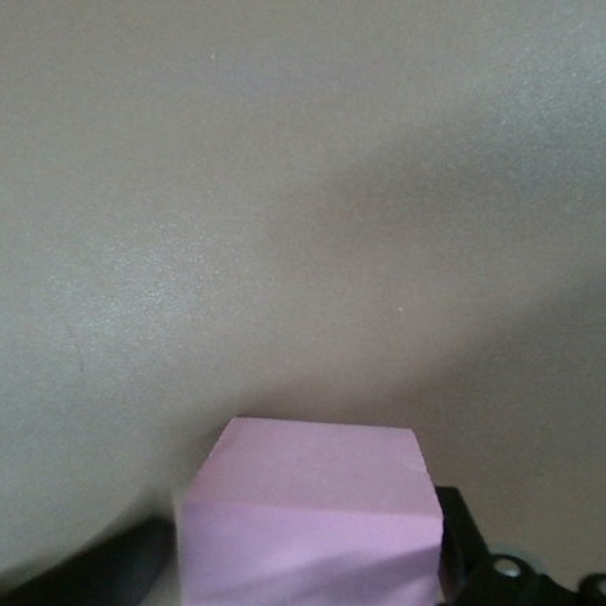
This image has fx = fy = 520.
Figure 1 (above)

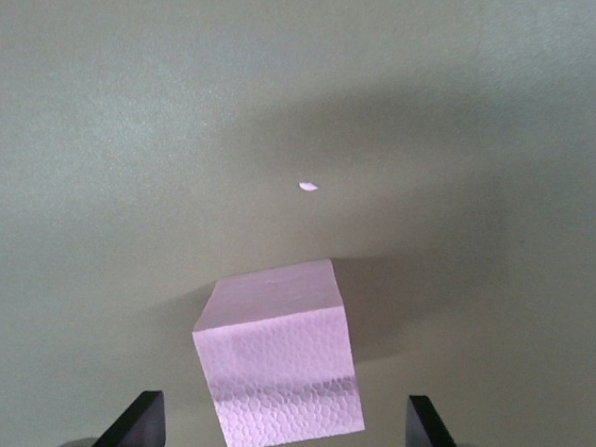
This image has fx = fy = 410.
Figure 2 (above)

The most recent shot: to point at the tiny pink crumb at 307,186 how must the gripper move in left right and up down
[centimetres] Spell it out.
Right one centimetre, up nine centimetres.
